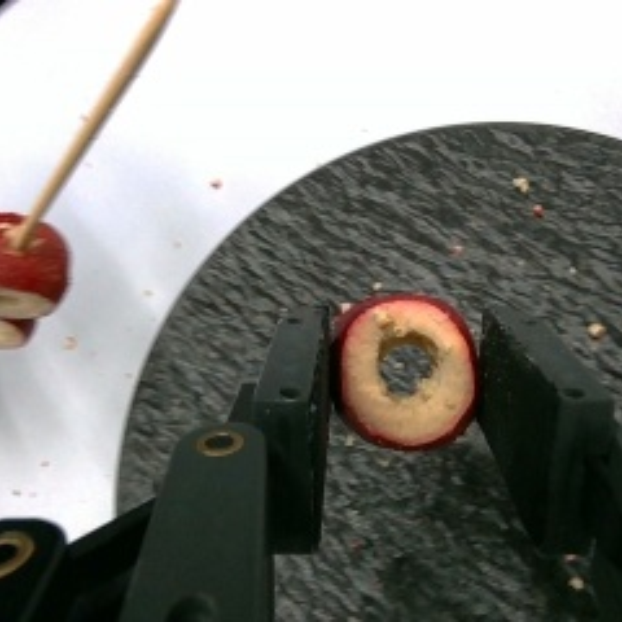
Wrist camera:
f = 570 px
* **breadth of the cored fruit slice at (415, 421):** 2 cm.
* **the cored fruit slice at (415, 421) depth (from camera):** 8 cm.
